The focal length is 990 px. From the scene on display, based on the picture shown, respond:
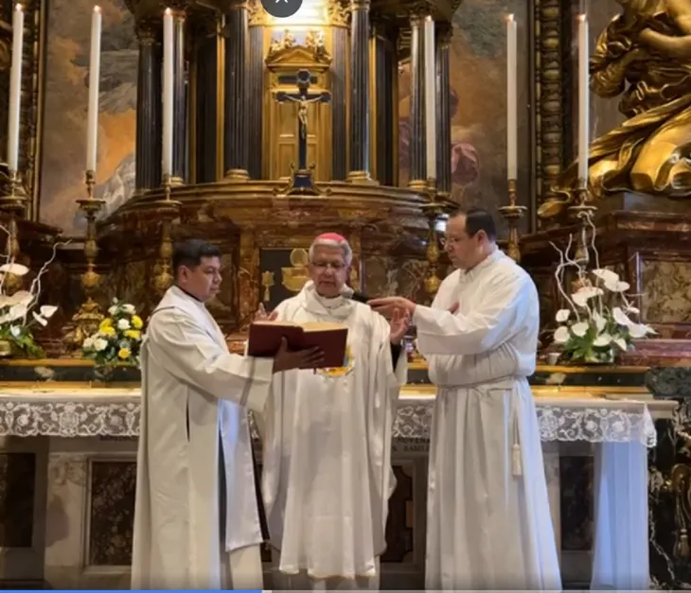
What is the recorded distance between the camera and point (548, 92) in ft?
31.0

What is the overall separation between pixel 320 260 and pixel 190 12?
414 cm

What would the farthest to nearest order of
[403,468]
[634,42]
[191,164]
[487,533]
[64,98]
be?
1. [64,98]
2. [191,164]
3. [634,42]
4. [403,468]
5. [487,533]

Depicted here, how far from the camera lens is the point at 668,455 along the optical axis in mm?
5285

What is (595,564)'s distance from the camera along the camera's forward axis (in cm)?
512

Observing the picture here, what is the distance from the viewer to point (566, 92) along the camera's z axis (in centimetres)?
944

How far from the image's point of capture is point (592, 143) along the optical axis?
267 inches

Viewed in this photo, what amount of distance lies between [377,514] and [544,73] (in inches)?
242

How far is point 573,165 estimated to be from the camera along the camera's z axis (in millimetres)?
6805

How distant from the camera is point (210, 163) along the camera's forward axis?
7945 mm

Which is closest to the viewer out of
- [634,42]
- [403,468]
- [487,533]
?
[487,533]

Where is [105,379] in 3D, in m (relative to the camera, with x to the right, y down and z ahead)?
(-1.28, 0.45, 5.30)

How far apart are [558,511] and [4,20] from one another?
6164 millimetres

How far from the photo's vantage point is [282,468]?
4.51 metres

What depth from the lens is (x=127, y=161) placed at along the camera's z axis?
380 inches

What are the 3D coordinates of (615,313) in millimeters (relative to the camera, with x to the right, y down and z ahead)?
(1443, 91, 5297)

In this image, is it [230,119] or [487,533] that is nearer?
[487,533]

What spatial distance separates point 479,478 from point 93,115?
3083 millimetres

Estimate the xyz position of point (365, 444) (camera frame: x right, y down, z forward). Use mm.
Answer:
(92, 672, 4484)

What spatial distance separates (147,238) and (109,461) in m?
2.42

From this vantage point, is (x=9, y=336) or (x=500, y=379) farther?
(x=9, y=336)

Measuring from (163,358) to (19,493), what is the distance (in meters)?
1.85
